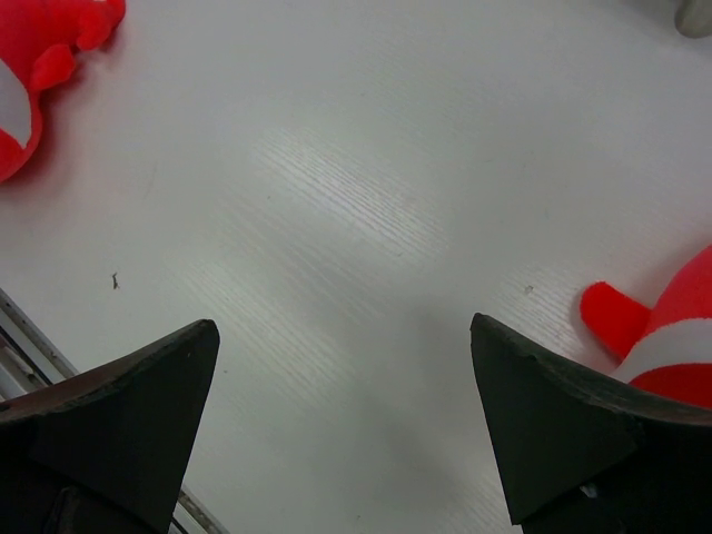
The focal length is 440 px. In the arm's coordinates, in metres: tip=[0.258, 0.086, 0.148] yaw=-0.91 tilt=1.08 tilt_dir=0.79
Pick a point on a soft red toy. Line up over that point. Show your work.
Soft red toy: at (42, 32)
Spot straight below the gripper: (400, 338)
Offset right in the image ≈ -0.256 m
Offset up in the image ≈ 0.229 m
Image right, in the arm's axes = (cos(yaw), sin(yaw)) = (cos(-0.91), sin(-0.91)) = (0.614, -0.790)
Image up, in the arm's axes = (-sin(yaw), cos(yaw)) = (0.790, 0.614)
Move = offset right * image right + offset up * image up = -0.256 * (0.614, -0.790) + 0.229 * (0.790, 0.614) = (0.024, 0.343) m
Goal = tip + move = (0.258, 0.086) + (0.024, 0.343) = (0.282, 0.429) m
Distance to move = sqrt(0.024^2 + 0.343^2) = 0.344 m
Already lined up (within 0.02 m)? 0.344 >= 0.02, so no
